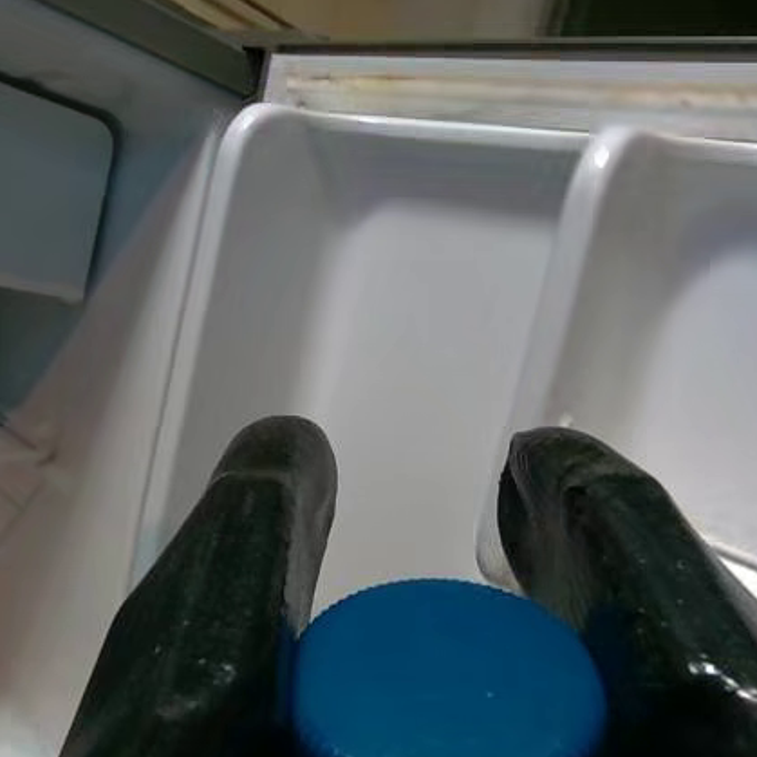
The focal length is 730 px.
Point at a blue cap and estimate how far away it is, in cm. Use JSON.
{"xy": [452, 703], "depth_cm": 6.0}
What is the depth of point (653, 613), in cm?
6.1
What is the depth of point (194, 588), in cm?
6.2
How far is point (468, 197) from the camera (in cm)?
27.8
